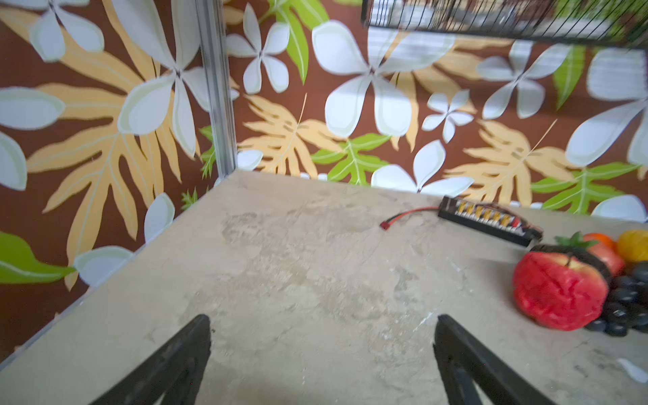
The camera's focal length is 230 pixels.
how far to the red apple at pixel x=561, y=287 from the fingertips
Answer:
277 millimetres
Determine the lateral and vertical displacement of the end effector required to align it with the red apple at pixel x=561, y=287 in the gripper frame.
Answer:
241 millimetres to the right, then 89 millimetres down
